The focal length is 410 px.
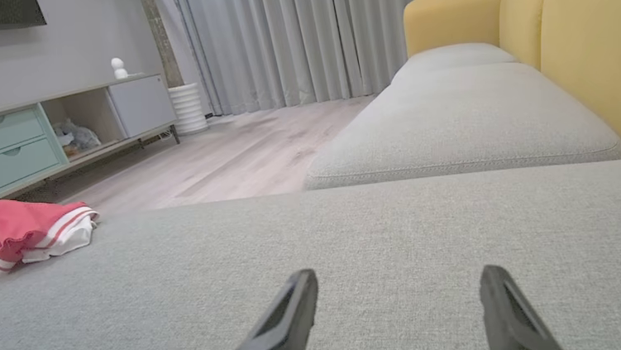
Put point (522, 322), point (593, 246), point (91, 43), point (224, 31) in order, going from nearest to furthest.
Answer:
point (522, 322) < point (593, 246) < point (91, 43) < point (224, 31)

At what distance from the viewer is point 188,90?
3.565 meters

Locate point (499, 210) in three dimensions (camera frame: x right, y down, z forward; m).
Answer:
(0.161, 0.028, 0.328)

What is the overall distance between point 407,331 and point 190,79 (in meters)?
4.211

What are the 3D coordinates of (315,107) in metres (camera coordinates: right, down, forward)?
(0.060, -0.573, 3.776)

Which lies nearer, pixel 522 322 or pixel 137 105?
pixel 522 322

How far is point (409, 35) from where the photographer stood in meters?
2.871

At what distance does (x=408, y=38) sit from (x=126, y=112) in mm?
1888

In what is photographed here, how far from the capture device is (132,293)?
1.138 feet

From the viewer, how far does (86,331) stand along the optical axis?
0.314 m

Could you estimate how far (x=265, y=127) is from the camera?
333.5 centimetres

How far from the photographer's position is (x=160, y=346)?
272mm

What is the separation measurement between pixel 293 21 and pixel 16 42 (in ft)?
6.561

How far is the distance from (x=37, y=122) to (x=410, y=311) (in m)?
2.553

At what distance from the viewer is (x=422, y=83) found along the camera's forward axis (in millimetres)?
1245

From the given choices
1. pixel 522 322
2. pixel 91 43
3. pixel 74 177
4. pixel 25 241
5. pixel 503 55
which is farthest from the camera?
pixel 91 43

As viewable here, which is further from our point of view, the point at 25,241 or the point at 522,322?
the point at 25,241

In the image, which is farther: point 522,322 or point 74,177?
point 74,177

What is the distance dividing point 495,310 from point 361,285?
193 mm

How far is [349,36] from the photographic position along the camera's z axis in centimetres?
380.1

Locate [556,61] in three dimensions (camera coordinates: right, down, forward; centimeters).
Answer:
(75.4, -36.0, 121.0)

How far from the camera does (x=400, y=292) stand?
254 millimetres

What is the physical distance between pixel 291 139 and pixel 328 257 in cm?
240.0
